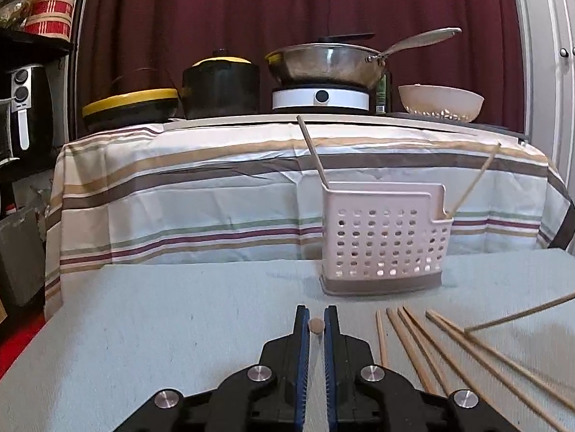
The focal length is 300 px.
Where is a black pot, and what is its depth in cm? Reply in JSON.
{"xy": [221, 84], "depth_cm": 62.7}
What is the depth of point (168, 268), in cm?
46.3
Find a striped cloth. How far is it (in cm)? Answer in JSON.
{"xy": [143, 194], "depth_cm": 53.1}
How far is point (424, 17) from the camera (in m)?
0.867
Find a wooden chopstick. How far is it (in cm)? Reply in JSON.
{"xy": [504, 319], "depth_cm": 32.3}
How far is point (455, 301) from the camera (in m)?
0.384
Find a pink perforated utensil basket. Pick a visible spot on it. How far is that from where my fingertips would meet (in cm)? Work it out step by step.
Where the fingertips would meet: pixel (316, 320), depth ~ 13.1 cm
Pink perforated utensil basket: pixel (385, 233), depth ~ 38.1 cm
Forward = object depth - fingertip depth = 38.1 - 13.1 = 25.0 cm
Right of the fingertips ~ 8.9 cm
Down from the fingertips ~ -4.6 cm
Total distance = sqrt(forward**2 + right**2 + down**2) = sqrt(25.0**2 + 8.9**2 + (-4.6)**2) = 26.9 cm
